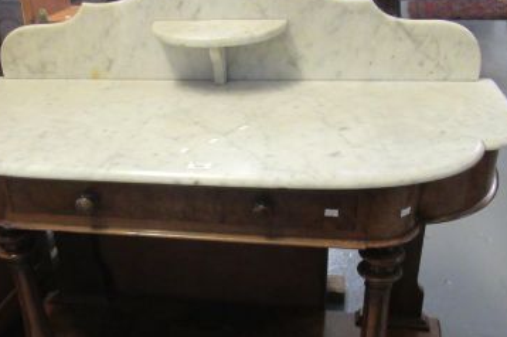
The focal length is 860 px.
straight-line distance the white marble surface located at [225, 129] to the drawer located at [210, 210] (m) = 0.19
viewer distance to the spot at pixel [224, 2] (m) = 1.95
the shaped marble splashback depth (m) = 1.99
depth of the white marble surface located at [225, 129] (m) = 1.76
which farther the spot at pixel [80, 194] or the spot at pixel [477, 234] = spot at pixel [477, 234]
3D dist the shaped marble splashback located at [278, 57] to the spot at pixel [80, 194] (m) = 0.60
